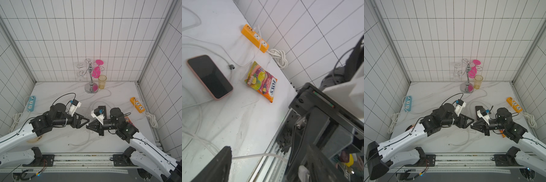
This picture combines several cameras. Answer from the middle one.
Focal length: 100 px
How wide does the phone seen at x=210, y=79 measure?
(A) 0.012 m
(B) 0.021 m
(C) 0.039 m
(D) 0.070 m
(D) 0.070 m
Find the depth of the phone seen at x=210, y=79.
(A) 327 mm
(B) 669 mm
(A) 327 mm
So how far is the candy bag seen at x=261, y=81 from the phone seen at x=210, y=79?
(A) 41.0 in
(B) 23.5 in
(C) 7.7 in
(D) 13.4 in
(C) 7.7 in
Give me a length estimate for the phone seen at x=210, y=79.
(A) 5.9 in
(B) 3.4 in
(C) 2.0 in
(A) 5.9 in
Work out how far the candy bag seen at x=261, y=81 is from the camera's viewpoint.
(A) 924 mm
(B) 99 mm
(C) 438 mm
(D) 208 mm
(C) 438 mm
